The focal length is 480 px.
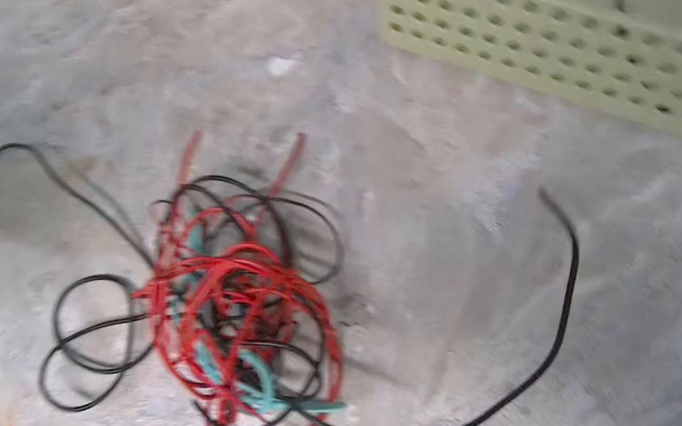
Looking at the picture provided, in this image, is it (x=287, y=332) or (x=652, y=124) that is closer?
(x=287, y=332)

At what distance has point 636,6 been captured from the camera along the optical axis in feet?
1.182

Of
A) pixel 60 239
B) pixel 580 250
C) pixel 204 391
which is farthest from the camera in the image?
pixel 60 239

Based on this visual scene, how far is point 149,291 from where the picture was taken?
1.004 ft

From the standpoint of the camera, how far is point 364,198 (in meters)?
0.333

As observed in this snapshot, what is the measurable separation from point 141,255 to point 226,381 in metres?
0.137

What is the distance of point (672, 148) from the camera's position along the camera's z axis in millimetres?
332

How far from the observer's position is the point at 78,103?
37.4 cm

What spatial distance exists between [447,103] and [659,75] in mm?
112

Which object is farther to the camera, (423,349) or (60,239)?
(60,239)

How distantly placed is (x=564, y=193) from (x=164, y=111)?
0.280 metres

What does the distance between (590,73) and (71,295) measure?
0.356 metres

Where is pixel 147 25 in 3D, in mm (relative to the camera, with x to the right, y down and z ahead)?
(-158, -139, 393)

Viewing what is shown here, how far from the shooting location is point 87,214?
34.2 cm

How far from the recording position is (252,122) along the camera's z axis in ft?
1.173

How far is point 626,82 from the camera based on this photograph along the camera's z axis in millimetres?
306

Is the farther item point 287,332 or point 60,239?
point 60,239

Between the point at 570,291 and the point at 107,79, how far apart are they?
35.8 cm

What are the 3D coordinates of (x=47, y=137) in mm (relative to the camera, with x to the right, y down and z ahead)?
(-233, -56, 366)

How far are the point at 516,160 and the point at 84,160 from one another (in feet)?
1.007

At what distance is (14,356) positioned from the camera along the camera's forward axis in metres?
0.308

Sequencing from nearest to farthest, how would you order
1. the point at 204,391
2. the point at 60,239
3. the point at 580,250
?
the point at 204,391, the point at 580,250, the point at 60,239

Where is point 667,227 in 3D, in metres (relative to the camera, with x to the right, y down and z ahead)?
(0.188, 0.011, 0.316)
